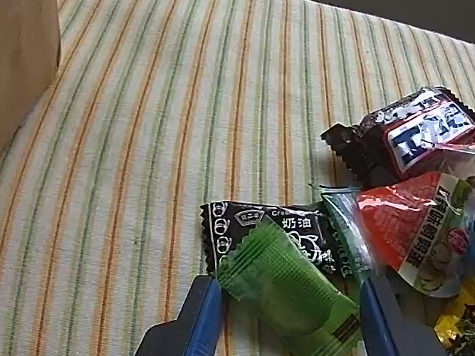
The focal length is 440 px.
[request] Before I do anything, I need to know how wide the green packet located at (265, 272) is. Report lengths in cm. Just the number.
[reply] 2.1
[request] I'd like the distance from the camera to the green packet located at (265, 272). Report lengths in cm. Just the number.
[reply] 11.8
